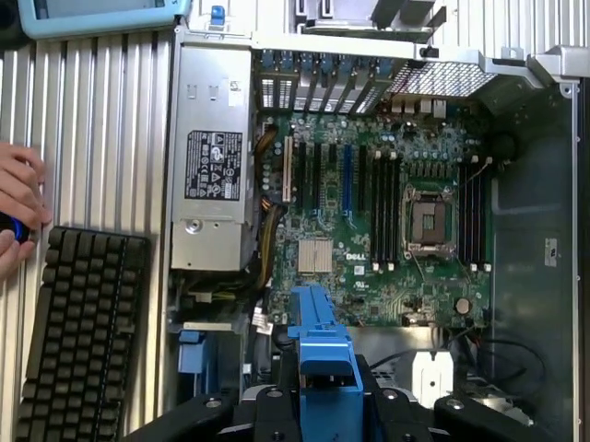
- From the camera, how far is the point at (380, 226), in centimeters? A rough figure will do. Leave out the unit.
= 49
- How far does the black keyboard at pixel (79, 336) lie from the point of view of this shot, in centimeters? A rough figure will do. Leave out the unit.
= 45
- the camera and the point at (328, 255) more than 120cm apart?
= No
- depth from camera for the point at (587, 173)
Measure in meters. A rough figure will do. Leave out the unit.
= 0.36
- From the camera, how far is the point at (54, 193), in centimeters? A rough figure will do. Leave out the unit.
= 49
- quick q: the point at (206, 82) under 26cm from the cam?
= No
